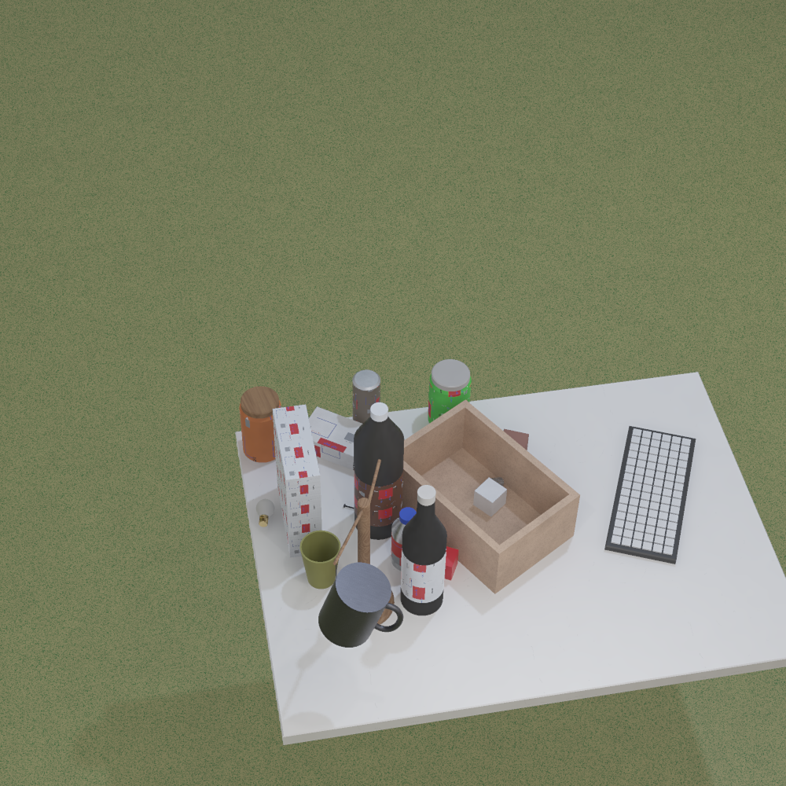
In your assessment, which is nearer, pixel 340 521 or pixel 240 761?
pixel 340 521

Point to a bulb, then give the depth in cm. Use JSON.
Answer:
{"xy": [264, 511], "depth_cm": 291.2}

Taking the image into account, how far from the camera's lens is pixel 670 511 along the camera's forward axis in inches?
115.70

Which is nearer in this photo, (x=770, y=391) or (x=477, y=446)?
(x=477, y=446)

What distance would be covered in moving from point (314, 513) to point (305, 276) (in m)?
1.80

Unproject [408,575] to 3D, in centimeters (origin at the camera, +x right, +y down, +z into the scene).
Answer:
(2.6, 31.3, 272.5)

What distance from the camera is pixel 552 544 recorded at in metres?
2.87

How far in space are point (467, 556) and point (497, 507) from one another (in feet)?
0.46

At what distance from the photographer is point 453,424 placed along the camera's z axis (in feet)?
9.76

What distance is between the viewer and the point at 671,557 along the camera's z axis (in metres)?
2.87

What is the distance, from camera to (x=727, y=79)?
16.908 ft

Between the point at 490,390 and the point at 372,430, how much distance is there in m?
1.53

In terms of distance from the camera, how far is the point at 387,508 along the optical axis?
284.4 centimetres

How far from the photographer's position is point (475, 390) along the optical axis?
4.22 metres

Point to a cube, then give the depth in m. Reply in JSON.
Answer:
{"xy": [490, 497], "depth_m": 2.919}

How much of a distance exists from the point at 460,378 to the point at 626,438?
0.35 metres

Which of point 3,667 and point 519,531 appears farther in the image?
point 3,667

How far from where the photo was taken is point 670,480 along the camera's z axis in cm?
298.9

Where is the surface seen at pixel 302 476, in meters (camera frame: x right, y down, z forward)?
(-0.155, 0.143, 2.717)
